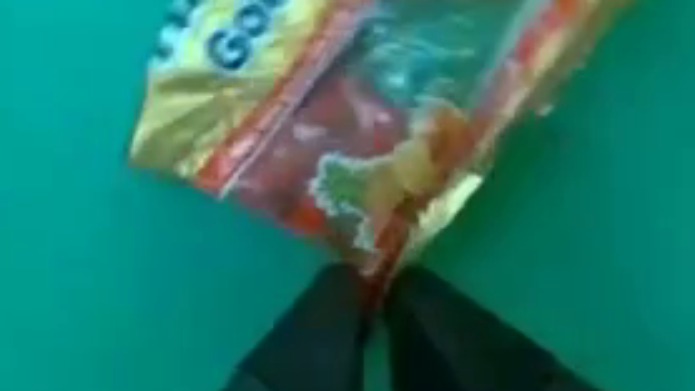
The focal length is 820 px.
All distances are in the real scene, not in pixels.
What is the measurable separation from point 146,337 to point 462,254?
0.152ft

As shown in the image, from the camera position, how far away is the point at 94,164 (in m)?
0.119

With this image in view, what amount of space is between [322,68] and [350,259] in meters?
0.023

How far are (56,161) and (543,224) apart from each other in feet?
0.232

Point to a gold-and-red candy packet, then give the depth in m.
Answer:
[390,21], 0.097 m

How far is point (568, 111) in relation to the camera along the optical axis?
4.46 inches

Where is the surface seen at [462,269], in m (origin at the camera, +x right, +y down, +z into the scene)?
(0.016, 0.010, 0.113)

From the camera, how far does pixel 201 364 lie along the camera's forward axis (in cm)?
11.6

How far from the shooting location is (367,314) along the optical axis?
0.323 feet

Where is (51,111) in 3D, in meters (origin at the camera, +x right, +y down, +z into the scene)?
(-0.044, -0.013, 0.120)

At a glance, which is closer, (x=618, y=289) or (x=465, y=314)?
(x=465, y=314)

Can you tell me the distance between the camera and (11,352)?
0.389ft

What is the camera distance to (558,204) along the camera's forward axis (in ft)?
0.370

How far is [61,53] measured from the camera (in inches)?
4.73

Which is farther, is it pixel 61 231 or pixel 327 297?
pixel 61 231

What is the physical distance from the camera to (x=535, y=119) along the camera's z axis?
0.371 ft

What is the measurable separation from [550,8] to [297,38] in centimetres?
3.0
